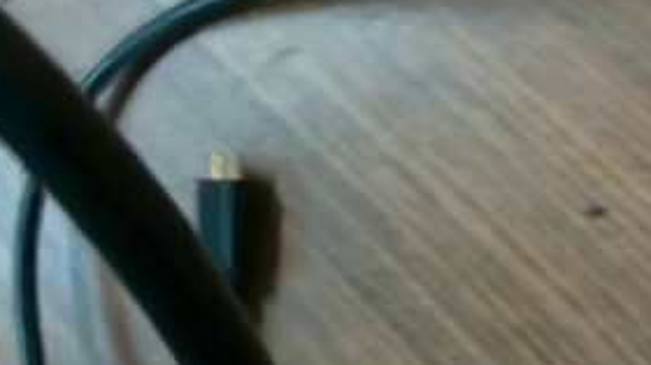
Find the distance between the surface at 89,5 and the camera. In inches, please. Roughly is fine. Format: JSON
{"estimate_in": 7}
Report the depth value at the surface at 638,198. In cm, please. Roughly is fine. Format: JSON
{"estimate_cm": 14}
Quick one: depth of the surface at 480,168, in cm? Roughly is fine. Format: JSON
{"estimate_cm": 15}
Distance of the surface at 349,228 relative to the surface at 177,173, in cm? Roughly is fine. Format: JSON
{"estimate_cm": 5}
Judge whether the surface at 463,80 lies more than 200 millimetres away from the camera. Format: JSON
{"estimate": false}
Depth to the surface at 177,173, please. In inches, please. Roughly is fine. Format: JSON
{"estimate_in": 7}
